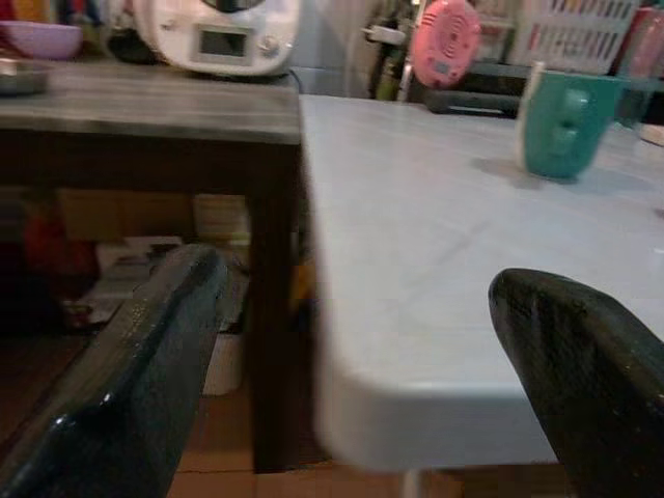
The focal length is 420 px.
Quick check: width of the mug (inches)? Answer in a sentence.
Answer:
I'd say 3.0 inches.
